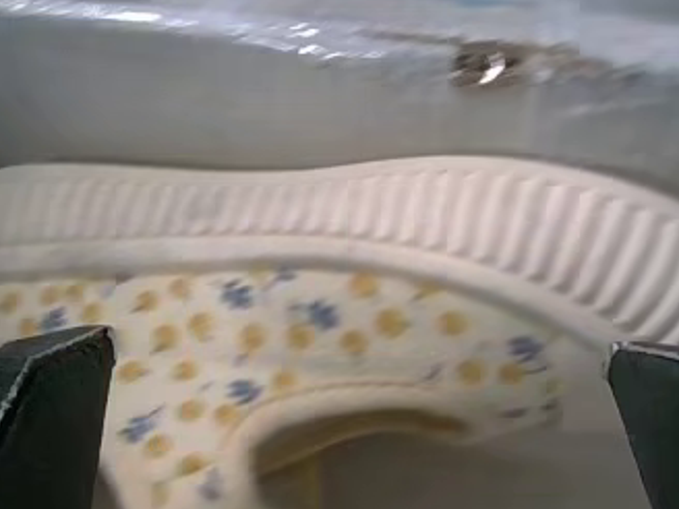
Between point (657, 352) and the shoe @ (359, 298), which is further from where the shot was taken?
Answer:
The shoe @ (359, 298).
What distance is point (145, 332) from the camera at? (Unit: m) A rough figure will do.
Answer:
0.16 meters.
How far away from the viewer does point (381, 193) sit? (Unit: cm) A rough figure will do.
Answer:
15 centimeters.
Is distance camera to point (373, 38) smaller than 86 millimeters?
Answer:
No.
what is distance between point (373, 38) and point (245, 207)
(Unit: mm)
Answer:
40 millimeters.
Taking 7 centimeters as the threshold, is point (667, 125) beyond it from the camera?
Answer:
Yes.
